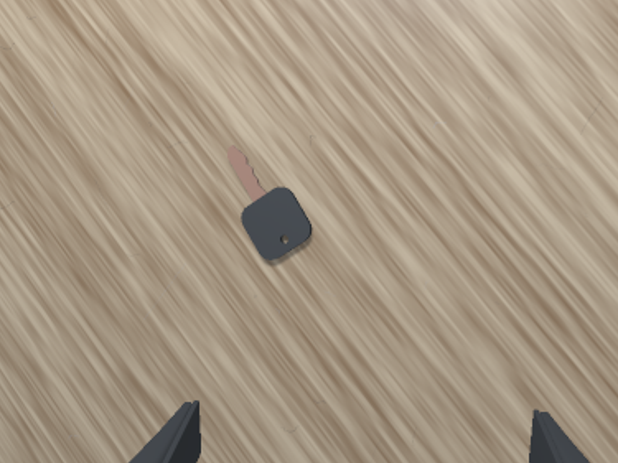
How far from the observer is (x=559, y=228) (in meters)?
0.265

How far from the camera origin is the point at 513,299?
0.272 metres

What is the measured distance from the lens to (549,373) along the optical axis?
0.269 meters

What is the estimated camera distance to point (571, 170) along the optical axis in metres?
0.262

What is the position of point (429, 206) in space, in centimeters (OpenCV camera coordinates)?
(5.2, -1.1, 28.1)

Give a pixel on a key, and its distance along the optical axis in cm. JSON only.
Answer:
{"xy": [269, 213], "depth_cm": 30.2}

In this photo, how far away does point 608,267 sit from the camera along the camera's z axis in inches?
10.22

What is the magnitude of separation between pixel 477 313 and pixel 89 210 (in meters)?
0.194

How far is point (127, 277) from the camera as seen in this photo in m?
0.329

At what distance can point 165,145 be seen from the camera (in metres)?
0.320

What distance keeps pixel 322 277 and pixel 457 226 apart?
0.214 ft

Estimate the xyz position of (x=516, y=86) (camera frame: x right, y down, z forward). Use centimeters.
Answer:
(8.7, -6.1, 26.8)

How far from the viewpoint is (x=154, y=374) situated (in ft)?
1.074
